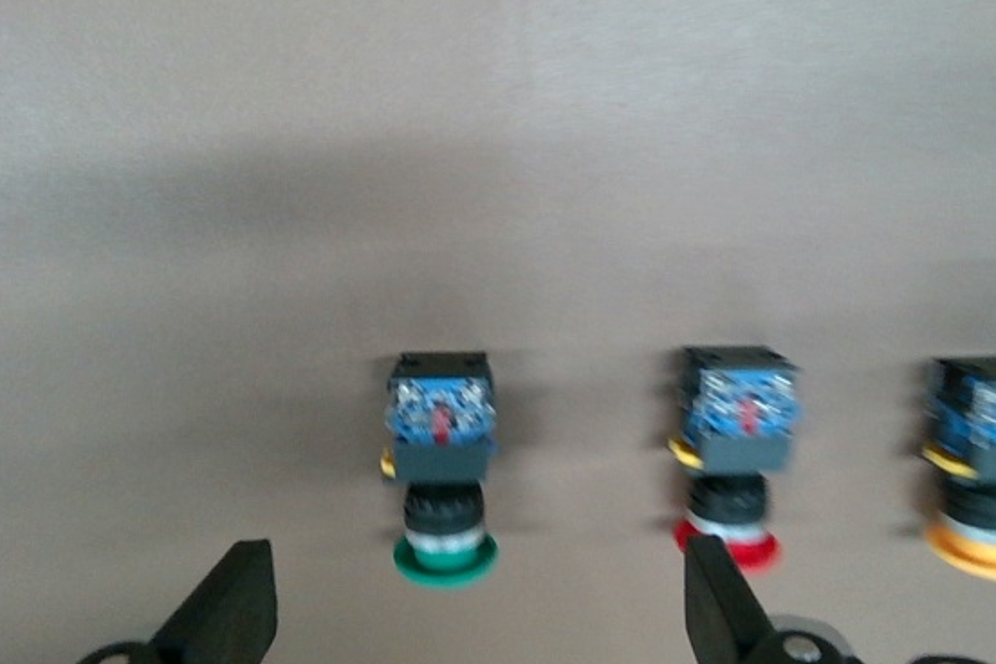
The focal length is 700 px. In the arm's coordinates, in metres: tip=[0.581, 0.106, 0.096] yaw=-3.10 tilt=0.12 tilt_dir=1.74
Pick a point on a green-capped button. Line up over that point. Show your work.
Green-capped button: pixel (444, 553)
Going straight down, the gripper lands at: (487, 424)
Gap right in the image ≈ -0.016 m
Gap up in the image ≈ -0.048 m
Image right, in the arm's axes = (cos(yaw), sin(yaw)) = (cos(-3.10), sin(-3.10)) = (-0.999, -0.042)
Image up, in the arm's axes = (-sin(yaw), cos(yaw)) = (0.042, -0.999)
Move = gap right × image right + gap up × image up = -0.016 × (-0.999, -0.042) + (-0.048) × (0.042, -0.999) = (0.014, 0.049) m
New position = tip + move = (0.581, 0.106) + (0.014, 0.049) = (0.595, 0.155) m
Distance to move = √(0.014² + 0.049²) = 0.051 m
Lined up already (within 0.02 m)? 0.051 ≥ 0.02, so no
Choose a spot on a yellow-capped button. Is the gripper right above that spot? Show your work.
Yellow-capped button: pixel (987, 553)
Going straight down, the gripper lands at: (487, 424)
Gap right in the image ≈ 0.185 m
Gap up in the image ≈ -0.059 m
Image right, in the arm's axes = (cos(yaw), sin(yaw)) = (cos(-3.10), sin(-3.10)) = (-0.999, -0.042)
Image up, in the arm's axes = (-sin(yaw), cos(yaw)) = (0.042, -0.999)
Move = gap right × image right + gap up × image up = 0.185 × (-0.999, -0.042) + (-0.059) × (0.042, -0.999) = (-0.187, 0.051) m
New position = tip + move = (0.581, 0.106) + (-0.187, 0.051) = (0.394, 0.157) m
Distance to move = √((-0.187)² + 0.051²) = 0.194 m
Lined up (within 0.02 m)? 0.194 ≥ 0.02, so no
